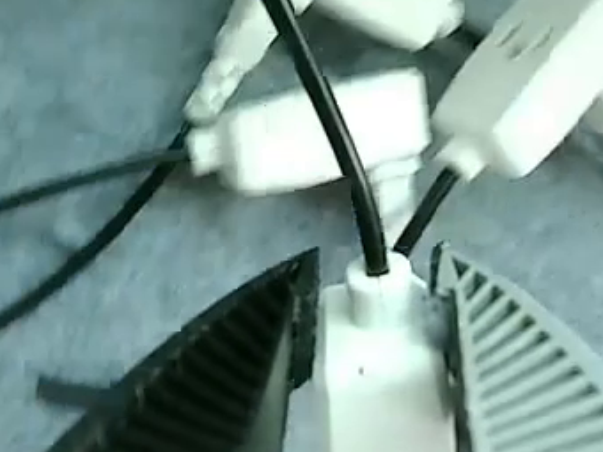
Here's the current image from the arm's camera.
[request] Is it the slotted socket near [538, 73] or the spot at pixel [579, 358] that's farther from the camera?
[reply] slotted socket near [538, 73]
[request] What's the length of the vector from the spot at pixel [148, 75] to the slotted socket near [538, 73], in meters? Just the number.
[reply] 0.094
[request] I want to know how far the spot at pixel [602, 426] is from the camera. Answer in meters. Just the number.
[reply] 0.089
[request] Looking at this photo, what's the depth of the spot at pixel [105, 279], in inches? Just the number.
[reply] 7.9
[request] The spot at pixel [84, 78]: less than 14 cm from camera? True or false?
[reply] false
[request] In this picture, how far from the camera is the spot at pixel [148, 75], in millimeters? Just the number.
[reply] 198
